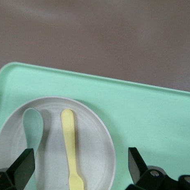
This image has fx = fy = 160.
With 4 cm more along my pointing direction, would I still be short of the grey-green spoon at (33, 127)? (yes/no)
yes
With 4 cm more along my pointing direction, would I still be short of the light-green tray at (157, 117)? (yes/no)
yes
With 4.4 cm more along my pointing direction, would I still be short of the small beige plate at (97, 156)? (yes/no)
yes
With 12 cm more along my pointing direction, would I still be short of the yellow fork at (69, 146)? (yes/no)
no
lateral delta fingertips to the light-green tray at (157, 117)
Answer in a sentence.
Centering the tool tip on the light-green tray at (157, 117) calls for a sideways translation of 11.8 cm to the right.
In the camera on the hand, the small beige plate at (97, 156) is how much up or down from the gripper center line? Answer in a sentence.
In the eye-in-hand camera, the up/down gap between the gripper's aim and the small beige plate at (97, 156) is 5.6 cm down.
Give me the side offset to the small beige plate at (97, 156), measured from the fingertips. Answer in a sentence.
Laterally, the small beige plate at (97, 156) lies away from the gripper tips by 2.1 cm to the right.
